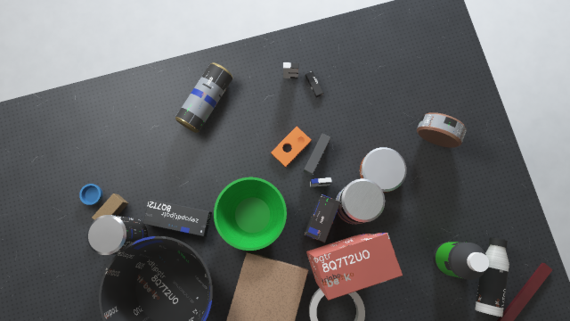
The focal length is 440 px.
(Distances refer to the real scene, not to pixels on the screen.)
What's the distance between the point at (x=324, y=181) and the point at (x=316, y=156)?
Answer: 5.7 cm
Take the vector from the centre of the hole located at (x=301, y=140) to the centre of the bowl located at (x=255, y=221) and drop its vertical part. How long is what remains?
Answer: 17.3 cm
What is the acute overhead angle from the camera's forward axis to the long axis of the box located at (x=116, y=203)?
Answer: 41°
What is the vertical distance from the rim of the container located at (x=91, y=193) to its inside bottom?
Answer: 1.3 cm
